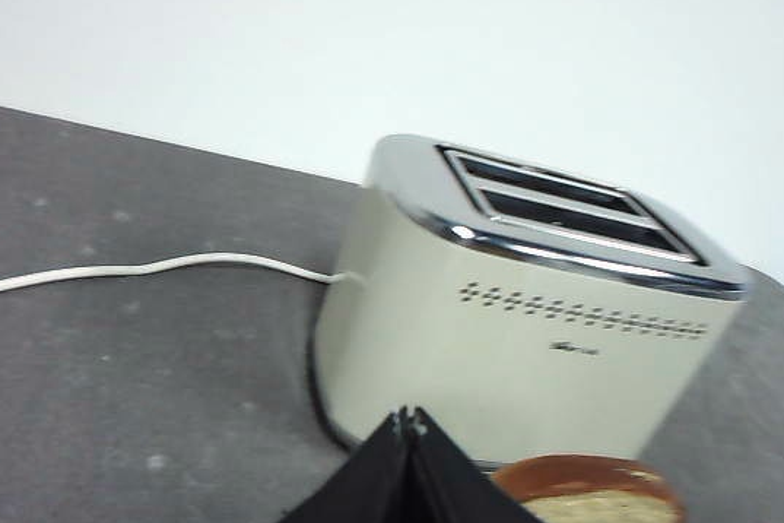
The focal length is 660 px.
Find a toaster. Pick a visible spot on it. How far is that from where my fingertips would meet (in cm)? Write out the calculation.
Where the fingertips would meet: pixel (407, 429), depth ≈ 13.3 cm
Toaster: pixel (540, 306), depth ≈ 37.3 cm
Ahead = object depth - fingertip depth = 37.3 - 13.3 = 24.0 cm
Right of the fingertips ≈ 7.5 cm
Down from the fingertips ≈ -2.1 cm
Total distance = √(ahead² + right² + down²) = √(24.0² + 7.5² + (-2.1)²) = 25.2 cm
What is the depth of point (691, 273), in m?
0.395
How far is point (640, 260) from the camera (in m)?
0.386
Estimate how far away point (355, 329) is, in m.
0.403
